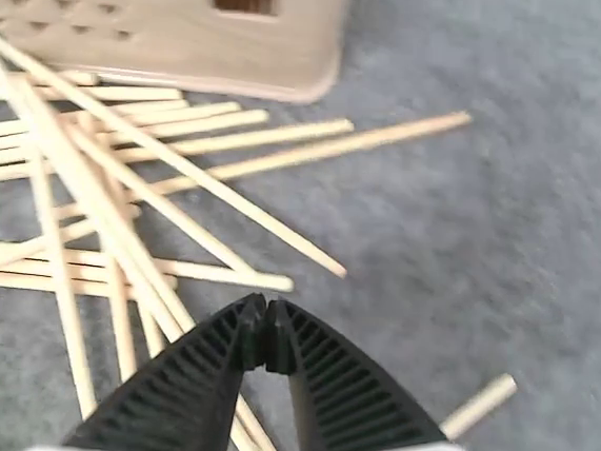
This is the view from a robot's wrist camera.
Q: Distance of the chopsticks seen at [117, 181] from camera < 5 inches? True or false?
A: false
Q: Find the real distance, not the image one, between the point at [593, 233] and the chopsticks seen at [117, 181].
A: 8.3 inches
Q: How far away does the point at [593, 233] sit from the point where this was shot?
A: 8.5 inches
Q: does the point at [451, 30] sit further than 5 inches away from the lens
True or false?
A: true
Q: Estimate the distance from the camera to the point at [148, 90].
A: 8.2 inches
